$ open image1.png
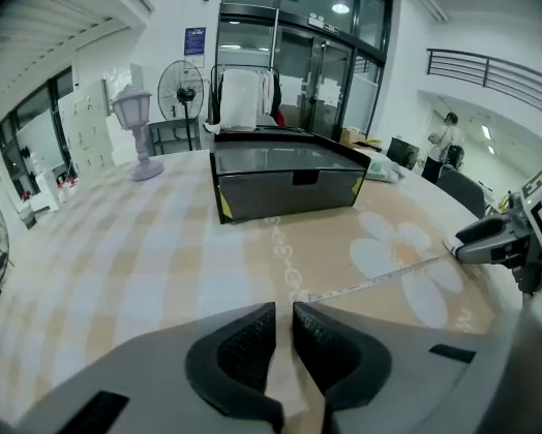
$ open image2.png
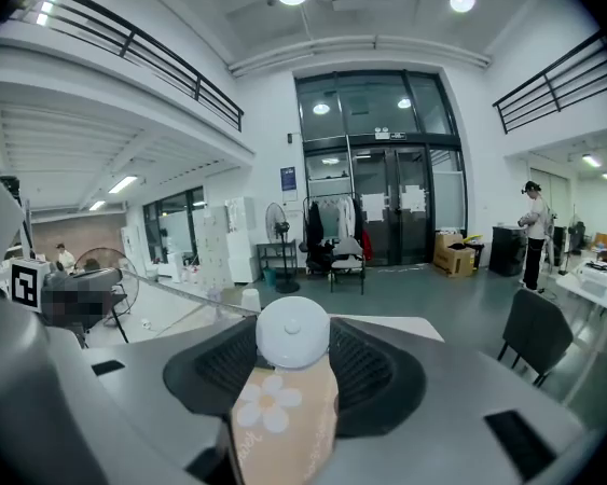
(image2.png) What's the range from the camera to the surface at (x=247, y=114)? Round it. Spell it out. two hundred ninety-six centimetres
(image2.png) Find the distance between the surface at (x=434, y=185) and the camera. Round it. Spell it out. two hundred ninety centimetres
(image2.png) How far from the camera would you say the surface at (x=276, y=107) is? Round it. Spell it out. two hundred eighty-five centimetres
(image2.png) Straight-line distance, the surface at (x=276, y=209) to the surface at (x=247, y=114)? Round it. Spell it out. two hundred forty-two centimetres
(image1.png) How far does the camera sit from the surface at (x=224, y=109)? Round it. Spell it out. twenty-three centimetres
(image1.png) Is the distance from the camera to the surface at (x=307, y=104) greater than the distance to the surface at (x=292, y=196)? yes
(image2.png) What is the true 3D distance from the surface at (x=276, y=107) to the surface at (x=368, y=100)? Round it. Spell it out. two hundred four centimetres
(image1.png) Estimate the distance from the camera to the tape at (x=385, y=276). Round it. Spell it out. thirteen centimetres
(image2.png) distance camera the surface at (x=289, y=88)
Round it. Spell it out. two hundred seventy-three centimetres
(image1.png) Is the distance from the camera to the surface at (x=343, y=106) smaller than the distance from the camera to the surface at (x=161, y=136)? no
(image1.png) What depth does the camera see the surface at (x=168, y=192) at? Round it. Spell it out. twenty-four centimetres
